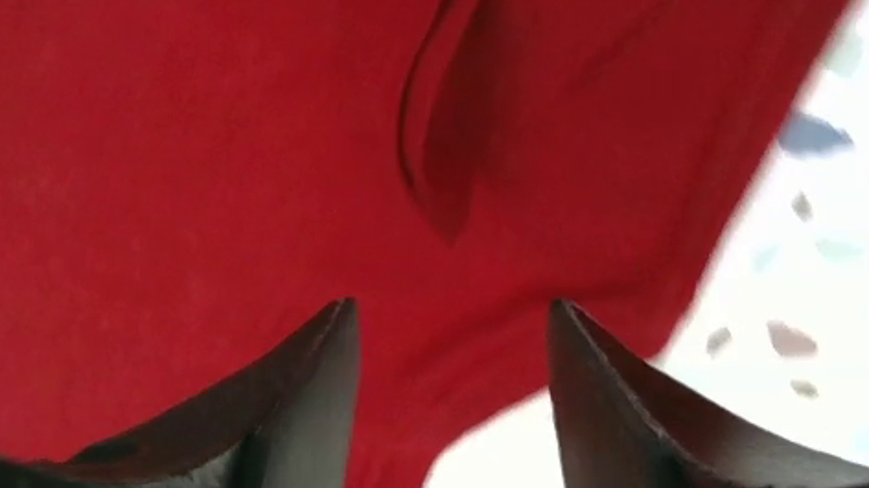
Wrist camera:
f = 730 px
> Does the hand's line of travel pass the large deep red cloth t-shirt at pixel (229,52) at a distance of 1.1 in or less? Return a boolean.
false
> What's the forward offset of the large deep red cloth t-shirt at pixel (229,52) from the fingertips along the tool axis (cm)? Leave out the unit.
7
